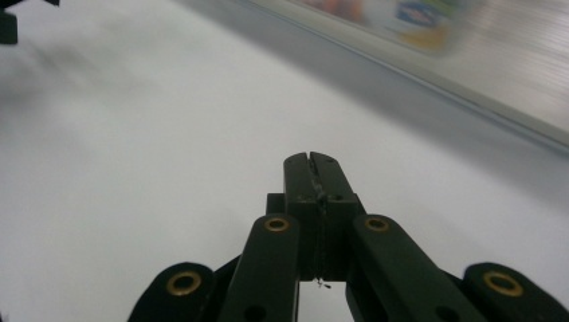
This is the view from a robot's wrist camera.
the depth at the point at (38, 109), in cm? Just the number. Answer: 26.3
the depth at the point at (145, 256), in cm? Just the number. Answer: 18.1
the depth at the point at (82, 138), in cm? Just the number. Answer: 24.0
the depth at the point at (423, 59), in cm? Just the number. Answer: 22.1
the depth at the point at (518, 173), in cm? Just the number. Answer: 17.9
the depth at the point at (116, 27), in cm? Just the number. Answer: 32.3
